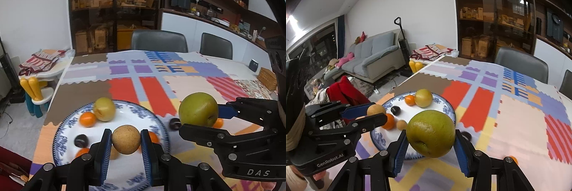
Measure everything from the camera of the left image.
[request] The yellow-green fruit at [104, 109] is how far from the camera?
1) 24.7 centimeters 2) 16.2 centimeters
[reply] 1
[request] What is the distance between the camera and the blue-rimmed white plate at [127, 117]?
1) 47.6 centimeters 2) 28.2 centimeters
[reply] 2
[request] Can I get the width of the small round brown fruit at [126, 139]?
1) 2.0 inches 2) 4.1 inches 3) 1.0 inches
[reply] 3
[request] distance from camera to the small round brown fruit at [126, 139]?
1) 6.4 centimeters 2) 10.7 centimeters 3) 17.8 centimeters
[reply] 2
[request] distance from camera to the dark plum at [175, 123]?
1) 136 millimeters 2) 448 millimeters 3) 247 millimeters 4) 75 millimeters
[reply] 3
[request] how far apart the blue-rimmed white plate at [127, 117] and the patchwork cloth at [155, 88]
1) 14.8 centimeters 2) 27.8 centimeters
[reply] 1
